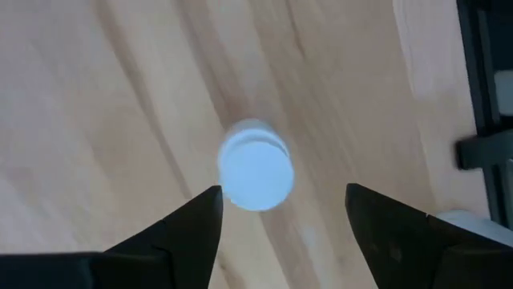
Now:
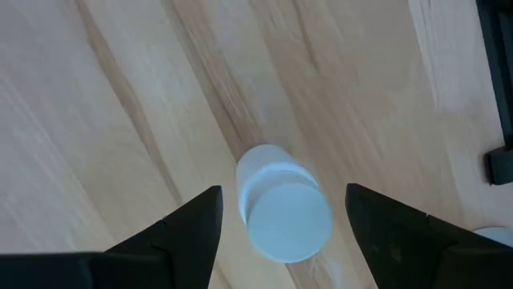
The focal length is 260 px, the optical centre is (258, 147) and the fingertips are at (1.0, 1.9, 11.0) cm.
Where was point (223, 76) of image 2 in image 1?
[218, 58]
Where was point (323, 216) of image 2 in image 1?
[285, 172]
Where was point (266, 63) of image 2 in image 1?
[256, 47]
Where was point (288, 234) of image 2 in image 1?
[256, 185]
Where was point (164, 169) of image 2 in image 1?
[161, 135]
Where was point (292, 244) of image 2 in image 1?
[258, 193]
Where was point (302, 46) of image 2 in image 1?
[291, 33]
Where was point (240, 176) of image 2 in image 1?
[224, 142]
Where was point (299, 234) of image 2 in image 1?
[264, 185]
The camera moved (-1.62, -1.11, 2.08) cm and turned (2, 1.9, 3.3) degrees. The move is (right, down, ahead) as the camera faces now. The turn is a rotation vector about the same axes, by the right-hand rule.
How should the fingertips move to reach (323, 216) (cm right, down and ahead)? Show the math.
Match in image 1: (285, 172)
Lens distortion: small
Without the rotation = (285, 172) rotated by (-2, -1.9, -3.3) degrees = (278, 180)
Disparity in x = 278 − 323 = -45 px
Pixels from centre = 278 − 258 = 20 px
Depth = (focal length × move right − pixels from centre × move ahead) ÷ disparity = (260 × (-1.62) − 20 × 2.08) ÷ (-45) = (-421.2 − 41.6) ÷ (-45) = -462.8 ÷ (-45) = 10.3 cm
Right of the camera = (x − centre x) × depth ÷ focal length = (323 − 258) × 10.3 ÷ 260 = 2.6 cm
Down from the camera = (y − centre y) × depth ÷ focal length = (216 − 147) × 10.3 ÷ 260 = 2.7 cm
From the fingertips = (right, down, depth) − fingertips = (2.6, 2.7, 10.3) − (1.0, 1.9, 11.0) = (1.6, 0.8, -0.7) cm
Between the fingers? yes
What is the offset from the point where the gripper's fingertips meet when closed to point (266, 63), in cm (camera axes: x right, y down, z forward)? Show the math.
Match in image 1: (256, 47)
Lens distortion: small
Without the rotation = (256, 47) rotated by (-2, -1.9, -3.3) degrees = (242, 58)
Disparity in x = 242 − 266 = -24 px
Pixels from centre = 242 − 258 = -16 px
Depth = (focal length × move right − pixels from centre × move ahead) ÷ disparity = (260 × (-1.62) − (-16) × 2.08) ÷ (-24) = (-421.2 − (-33.28)) ÷ (-24) = -387.92 ÷ (-24) = 16.2 cm
Right of the camera = (x − centre x) × depth ÷ focal length = (266 − 258) × 16.2 ÷ 260 = 0.5 cm
Down from the camera = (y − centre y) × depth ÷ focal length = (63 − 147) × 16.2 ÷ 260 = -5.2 cm
From the fingertips = (right, down, depth) − fingertips = (0.5, -5.2, 16.2) − (1.0, 1.9, 11.0) = (-0.5, -7.1, 5.2) cm
Between the fingers? no
